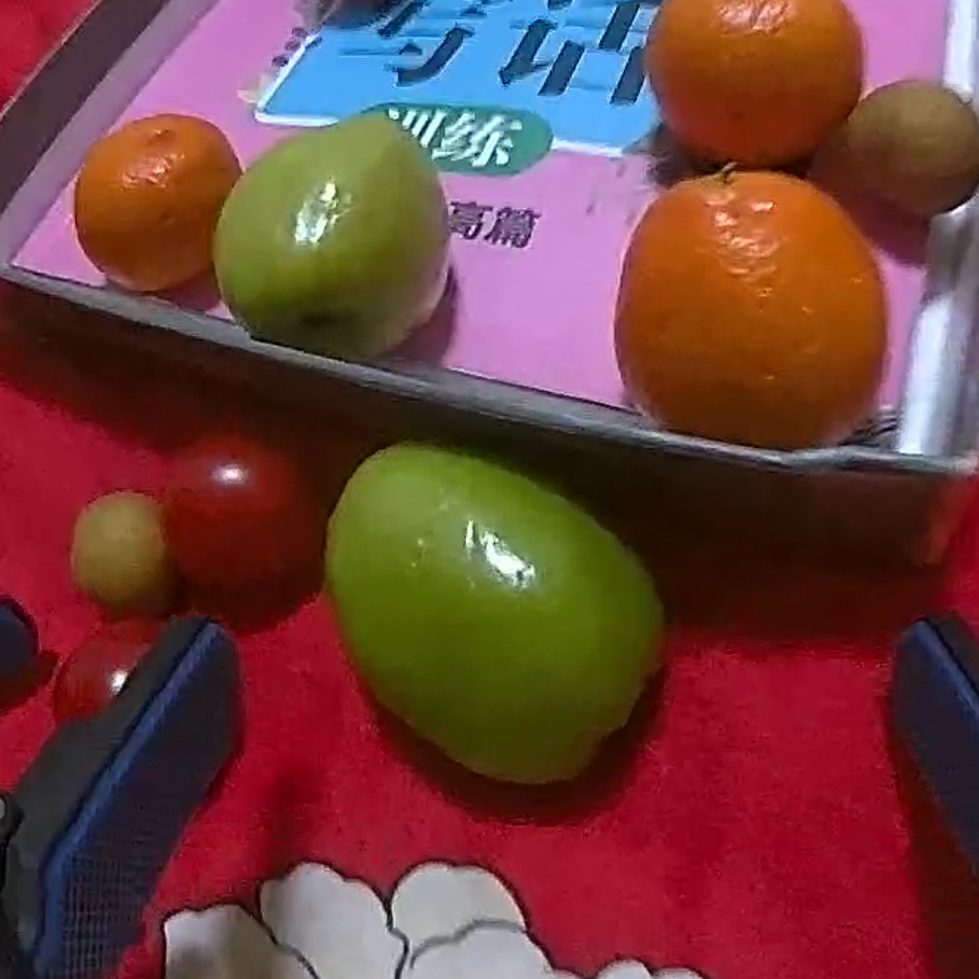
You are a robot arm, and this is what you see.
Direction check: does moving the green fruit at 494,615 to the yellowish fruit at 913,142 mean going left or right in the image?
right
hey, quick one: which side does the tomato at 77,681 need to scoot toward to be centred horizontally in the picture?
right
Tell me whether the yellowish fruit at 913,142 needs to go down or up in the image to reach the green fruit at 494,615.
down
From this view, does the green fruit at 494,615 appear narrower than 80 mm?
yes
